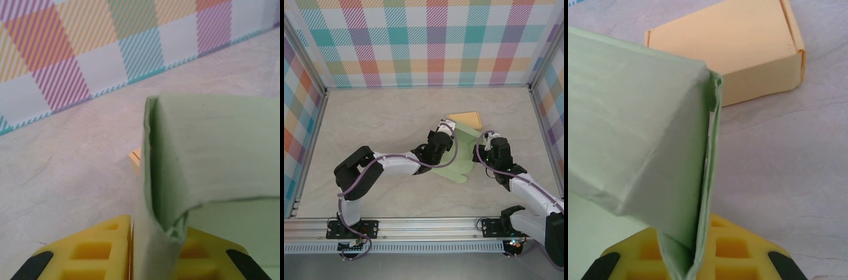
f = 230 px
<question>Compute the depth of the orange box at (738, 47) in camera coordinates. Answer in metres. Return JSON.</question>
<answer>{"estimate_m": 0.206}</answer>
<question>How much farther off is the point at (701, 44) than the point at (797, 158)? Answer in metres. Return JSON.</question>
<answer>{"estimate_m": 0.030}</answer>
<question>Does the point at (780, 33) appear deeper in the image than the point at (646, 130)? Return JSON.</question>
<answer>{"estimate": true}</answer>
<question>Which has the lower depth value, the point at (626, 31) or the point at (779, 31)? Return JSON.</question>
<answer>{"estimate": "point at (779, 31)"}</answer>
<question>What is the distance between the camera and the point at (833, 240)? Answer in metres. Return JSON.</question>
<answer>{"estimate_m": 0.163}</answer>
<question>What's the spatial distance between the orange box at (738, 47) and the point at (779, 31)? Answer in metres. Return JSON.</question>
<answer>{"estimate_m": 0.035}</answer>
